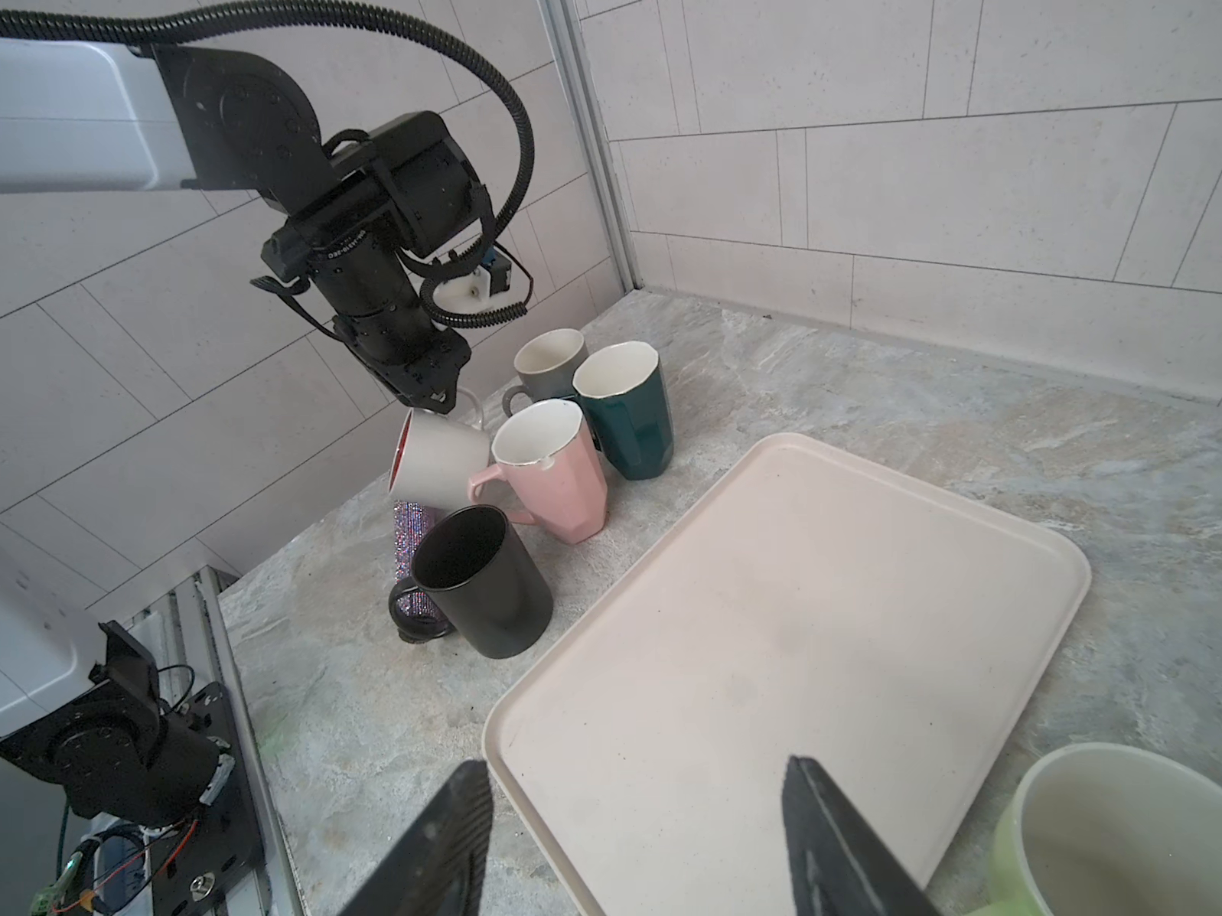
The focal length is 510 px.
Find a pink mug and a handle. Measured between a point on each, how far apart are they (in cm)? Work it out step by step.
Pink mug: pixel (550, 461), depth: about 42.5 cm
Handle: pixel (494, 470), depth: about 44.8 cm
Difference across the image: about 5.2 cm
Depth difference = 44.8 - 42.5 = 2.3 cm
Total distance = sqrt(difference across the image^2 + depth difference^2) = sqrt(5.2^2 + 2.3^2) = 5.7 cm
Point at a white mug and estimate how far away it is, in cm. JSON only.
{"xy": [443, 451], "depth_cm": 46.6}
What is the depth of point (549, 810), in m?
0.34
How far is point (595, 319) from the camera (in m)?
0.82
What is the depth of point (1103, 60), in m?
0.37
